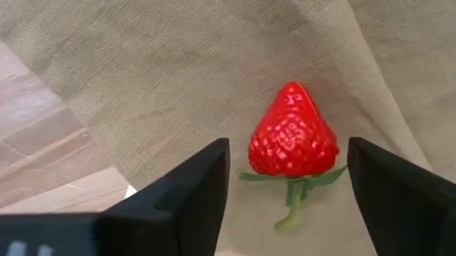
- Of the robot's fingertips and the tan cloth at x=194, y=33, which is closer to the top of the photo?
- the tan cloth at x=194, y=33
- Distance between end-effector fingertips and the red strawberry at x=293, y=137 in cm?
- around 1.2 cm
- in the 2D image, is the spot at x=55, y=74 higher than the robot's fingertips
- yes
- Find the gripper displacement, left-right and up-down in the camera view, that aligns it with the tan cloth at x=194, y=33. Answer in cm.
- 3.4 cm left; 4.0 cm up
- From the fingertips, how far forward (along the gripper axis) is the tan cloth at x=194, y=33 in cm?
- around 0.8 cm
